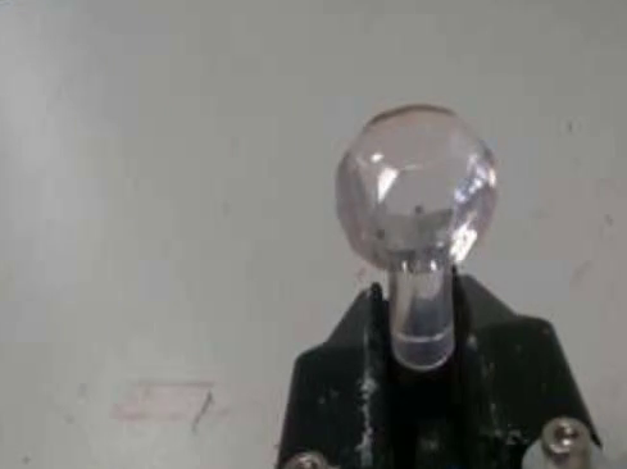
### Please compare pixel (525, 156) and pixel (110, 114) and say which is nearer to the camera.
Pixel (525, 156).

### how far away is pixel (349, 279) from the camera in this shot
Around 8.3 inches.

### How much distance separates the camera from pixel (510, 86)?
Around 11.3 inches.

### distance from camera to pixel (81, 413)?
Around 7.2 inches.

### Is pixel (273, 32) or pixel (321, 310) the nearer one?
Pixel (321, 310).

